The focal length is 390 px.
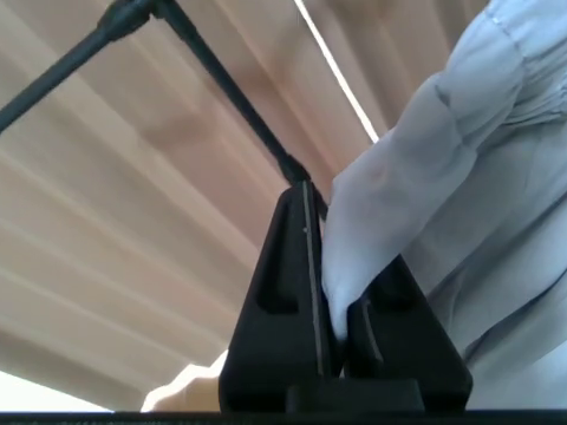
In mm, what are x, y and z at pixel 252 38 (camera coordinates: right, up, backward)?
(-57, 316, -696)

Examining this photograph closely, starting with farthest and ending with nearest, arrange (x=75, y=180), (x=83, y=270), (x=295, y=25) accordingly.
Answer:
(x=83, y=270)
(x=75, y=180)
(x=295, y=25)

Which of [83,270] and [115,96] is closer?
[115,96]

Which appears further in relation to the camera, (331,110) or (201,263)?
(201,263)

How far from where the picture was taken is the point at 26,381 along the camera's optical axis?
1386mm

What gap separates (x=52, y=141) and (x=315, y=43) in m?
0.55

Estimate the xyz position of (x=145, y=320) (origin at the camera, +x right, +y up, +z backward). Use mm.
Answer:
(-446, -351, -1253)

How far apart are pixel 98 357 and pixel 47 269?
0.53 meters

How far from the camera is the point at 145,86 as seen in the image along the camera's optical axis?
2.399 feet

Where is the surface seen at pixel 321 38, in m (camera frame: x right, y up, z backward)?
(0.070, 0.319, -0.702)

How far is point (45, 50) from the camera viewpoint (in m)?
0.65

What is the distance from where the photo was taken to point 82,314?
118.9cm

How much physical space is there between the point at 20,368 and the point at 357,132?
4.556 feet

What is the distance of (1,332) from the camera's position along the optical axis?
3.975 feet

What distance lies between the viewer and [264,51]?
0.71 metres

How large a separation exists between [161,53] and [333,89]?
0.33 meters

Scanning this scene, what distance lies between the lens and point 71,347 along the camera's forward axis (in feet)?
4.34

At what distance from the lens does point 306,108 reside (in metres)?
0.80

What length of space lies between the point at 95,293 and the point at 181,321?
0.29 meters

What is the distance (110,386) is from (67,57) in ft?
4.92

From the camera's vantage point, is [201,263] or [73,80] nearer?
[73,80]

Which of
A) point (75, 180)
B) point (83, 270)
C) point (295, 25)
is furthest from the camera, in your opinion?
point (83, 270)

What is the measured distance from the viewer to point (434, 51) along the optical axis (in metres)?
0.74
